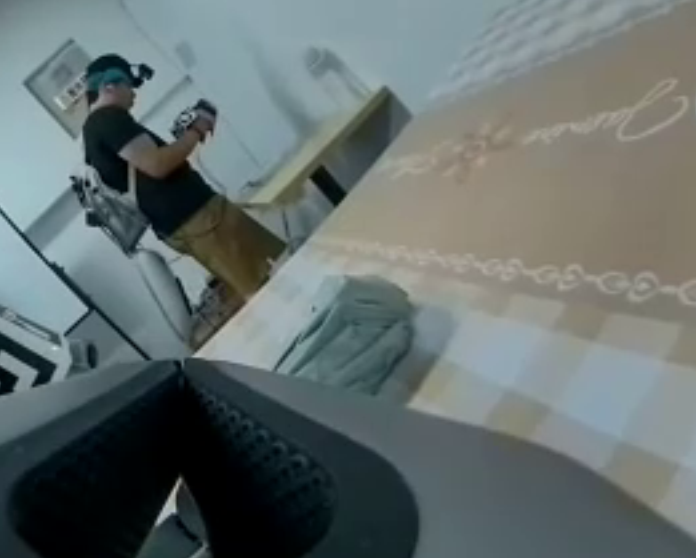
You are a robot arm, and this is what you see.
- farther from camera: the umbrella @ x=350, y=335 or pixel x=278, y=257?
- pixel x=278, y=257
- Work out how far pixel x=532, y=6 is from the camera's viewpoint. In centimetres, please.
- 64.5 centimetres
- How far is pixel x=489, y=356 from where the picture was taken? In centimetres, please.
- 27.9 centimetres
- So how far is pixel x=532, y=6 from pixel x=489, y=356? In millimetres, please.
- 674 millimetres
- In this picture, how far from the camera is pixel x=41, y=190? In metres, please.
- 1.925 metres
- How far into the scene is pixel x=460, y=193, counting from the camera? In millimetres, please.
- 444 millimetres
